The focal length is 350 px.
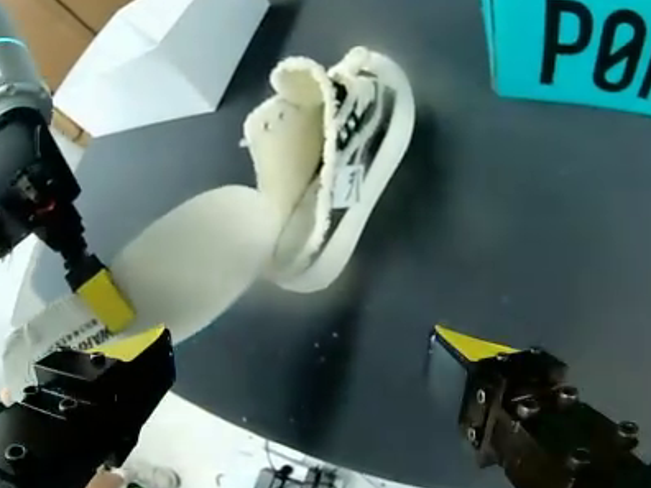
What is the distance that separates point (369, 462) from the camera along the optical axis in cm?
24.1

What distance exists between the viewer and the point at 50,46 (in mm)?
885

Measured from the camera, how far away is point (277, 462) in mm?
841

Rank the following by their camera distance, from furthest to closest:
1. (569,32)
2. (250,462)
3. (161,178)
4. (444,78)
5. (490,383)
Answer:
(250,462), (161,178), (444,78), (569,32), (490,383)

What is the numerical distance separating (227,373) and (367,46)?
0.428 meters

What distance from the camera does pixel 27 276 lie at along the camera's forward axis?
2.771ft

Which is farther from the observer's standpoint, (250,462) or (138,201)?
(250,462)

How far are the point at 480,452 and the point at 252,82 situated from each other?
1.674ft

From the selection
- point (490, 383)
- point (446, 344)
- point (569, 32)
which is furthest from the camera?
point (569, 32)

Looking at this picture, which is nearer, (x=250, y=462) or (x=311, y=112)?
(x=311, y=112)

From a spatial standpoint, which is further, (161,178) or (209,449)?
(209,449)

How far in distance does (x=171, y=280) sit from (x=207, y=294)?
27mm

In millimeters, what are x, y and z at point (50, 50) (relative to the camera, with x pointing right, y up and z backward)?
(-1087, 746, -889)

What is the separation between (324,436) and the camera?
0.261 metres

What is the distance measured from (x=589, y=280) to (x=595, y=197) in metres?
0.076

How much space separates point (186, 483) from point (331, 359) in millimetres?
1154

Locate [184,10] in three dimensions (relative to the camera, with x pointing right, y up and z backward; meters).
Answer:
(-0.192, 0.320, -0.373)

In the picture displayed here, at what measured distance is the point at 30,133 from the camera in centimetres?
17.4

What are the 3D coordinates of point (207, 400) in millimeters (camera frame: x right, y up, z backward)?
(-113, -158, -308)

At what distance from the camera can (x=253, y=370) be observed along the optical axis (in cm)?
30.5

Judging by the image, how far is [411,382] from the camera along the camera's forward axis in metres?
0.255

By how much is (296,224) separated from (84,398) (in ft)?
0.769

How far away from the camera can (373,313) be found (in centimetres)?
28.7
